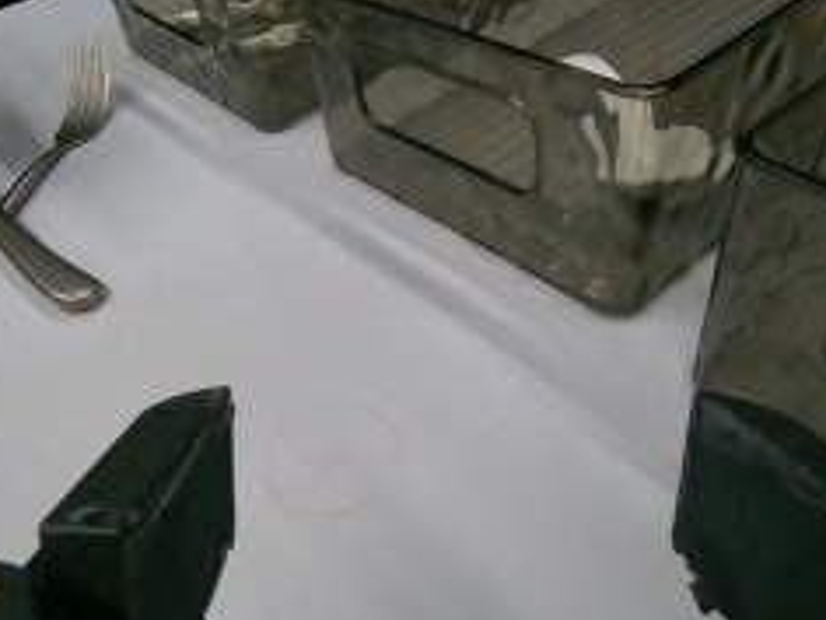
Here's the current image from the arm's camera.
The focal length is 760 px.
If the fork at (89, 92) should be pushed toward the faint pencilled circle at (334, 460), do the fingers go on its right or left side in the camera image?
left
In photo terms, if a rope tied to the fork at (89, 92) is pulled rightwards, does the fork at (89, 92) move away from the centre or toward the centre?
toward the centre
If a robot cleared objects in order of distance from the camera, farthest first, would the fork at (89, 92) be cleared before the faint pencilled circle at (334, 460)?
yes
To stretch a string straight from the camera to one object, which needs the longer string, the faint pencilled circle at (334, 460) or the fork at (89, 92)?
the fork
